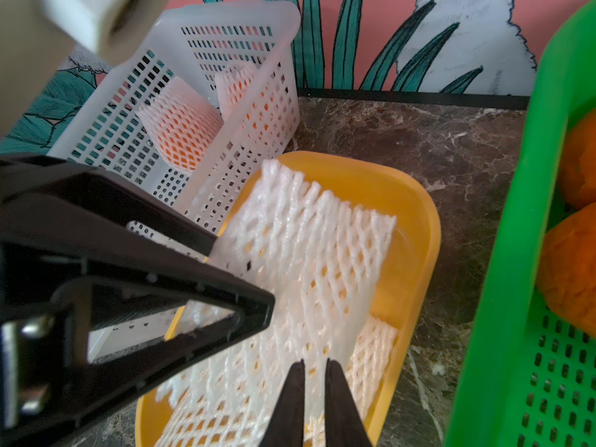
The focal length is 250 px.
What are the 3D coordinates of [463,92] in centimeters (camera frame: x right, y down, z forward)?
(18.4, -13.6, 27.2)

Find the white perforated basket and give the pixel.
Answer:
[228,58]

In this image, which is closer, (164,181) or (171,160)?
(171,160)

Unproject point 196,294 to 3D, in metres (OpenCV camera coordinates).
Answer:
(-0.034, 0.022, 0.086)

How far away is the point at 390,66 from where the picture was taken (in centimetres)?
29.0

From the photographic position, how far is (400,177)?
0.17m

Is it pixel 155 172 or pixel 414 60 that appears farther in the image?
pixel 155 172

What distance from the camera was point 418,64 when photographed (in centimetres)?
27.3

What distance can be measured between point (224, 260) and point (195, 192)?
86 millimetres

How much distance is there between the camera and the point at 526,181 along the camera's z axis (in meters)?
0.11

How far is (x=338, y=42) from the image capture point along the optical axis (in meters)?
0.30

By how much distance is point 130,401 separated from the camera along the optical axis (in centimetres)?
8.1

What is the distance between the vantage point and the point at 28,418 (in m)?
0.07

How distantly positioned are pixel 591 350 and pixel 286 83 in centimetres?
30.4

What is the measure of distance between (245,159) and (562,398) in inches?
10.93

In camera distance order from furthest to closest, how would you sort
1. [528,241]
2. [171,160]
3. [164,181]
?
1. [164,181]
2. [171,160]
3. [528,241]

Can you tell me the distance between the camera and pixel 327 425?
7.0 cm

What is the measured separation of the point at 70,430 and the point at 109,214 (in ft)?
0.23
